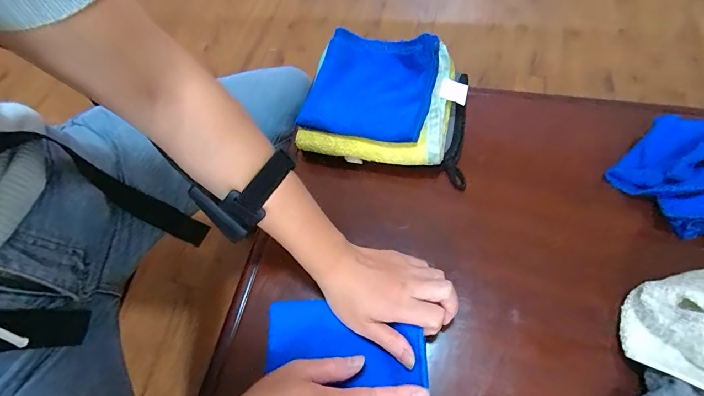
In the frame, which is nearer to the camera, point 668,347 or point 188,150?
point 188,150

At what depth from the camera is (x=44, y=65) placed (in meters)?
0.23

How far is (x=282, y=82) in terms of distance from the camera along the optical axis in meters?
0.57

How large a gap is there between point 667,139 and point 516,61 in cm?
87.1

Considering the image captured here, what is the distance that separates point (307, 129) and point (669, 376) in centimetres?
41.0

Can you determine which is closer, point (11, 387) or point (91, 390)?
point (11, 387)

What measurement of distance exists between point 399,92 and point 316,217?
19.7 cm

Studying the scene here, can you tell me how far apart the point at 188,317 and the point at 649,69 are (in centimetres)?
150.7

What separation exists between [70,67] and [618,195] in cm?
52.0

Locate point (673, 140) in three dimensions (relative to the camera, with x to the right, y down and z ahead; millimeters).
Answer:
(345, -62, 400)

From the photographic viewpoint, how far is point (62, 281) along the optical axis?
322mm

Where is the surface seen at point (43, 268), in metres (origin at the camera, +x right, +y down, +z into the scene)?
(-0.253, 0.058, 0.307)

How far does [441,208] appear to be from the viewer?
0.44 metres

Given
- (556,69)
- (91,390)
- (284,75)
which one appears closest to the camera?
(91,390)

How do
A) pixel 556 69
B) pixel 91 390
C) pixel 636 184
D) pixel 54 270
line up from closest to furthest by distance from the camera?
pixel 54 270, pixel 91 390, pixel 636 184, pixel 556 69

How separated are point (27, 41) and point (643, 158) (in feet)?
1.80

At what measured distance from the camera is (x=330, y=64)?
47.2cm

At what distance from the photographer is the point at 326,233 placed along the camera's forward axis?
0.35 m

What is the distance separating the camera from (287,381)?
0.30 m

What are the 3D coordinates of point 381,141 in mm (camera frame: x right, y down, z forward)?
(34, -65, 427)

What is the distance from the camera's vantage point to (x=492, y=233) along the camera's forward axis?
0.42 metres

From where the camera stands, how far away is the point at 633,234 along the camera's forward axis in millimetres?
399

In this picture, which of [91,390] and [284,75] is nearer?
[91,390]
